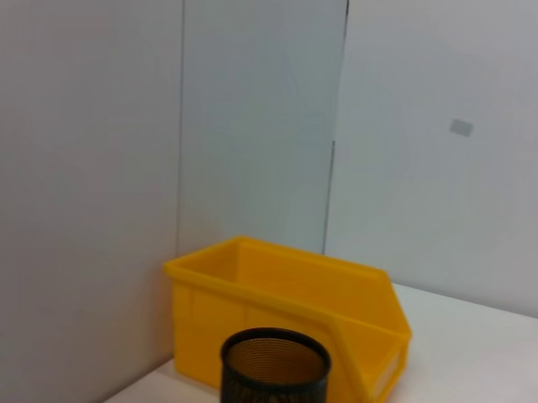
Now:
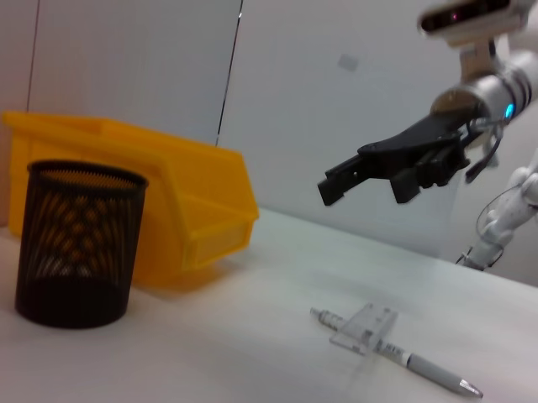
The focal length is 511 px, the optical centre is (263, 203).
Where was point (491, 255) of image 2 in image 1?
out of view
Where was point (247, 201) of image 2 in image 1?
[398, 318]
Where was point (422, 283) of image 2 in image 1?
out of view
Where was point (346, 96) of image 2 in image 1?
[463, 162]
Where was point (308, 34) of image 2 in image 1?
[415, 102]
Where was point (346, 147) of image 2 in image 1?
[469, 213]
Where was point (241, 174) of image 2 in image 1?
[389, 291]
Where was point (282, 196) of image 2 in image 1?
[403, 266]
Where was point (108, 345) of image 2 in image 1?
out of view
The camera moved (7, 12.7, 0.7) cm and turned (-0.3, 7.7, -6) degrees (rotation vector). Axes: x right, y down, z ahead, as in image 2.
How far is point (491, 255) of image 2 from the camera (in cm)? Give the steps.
In image 1: out of view, so can't triangulate
Depth by eye ≈ 181.6 cm
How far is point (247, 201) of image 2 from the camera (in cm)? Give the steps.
In image 1: (398, 318)
Lens distortion: small
Corrected for the turn = (398, 318) rotated by (0.3, -7.7, 6) degrees = (314, 322)
Shift in y = 322 - 201 = 121 px
Pixels from centre = 322 - 203 = 119 px
Depth = (focal length × move down - pixels from centre × move ahead) / shift = (511 × 12.7 - 119 × 0.7) / 121 = (6489.7 - 83.3) / 121 = 6406.4 / 121 = 52.9 cm
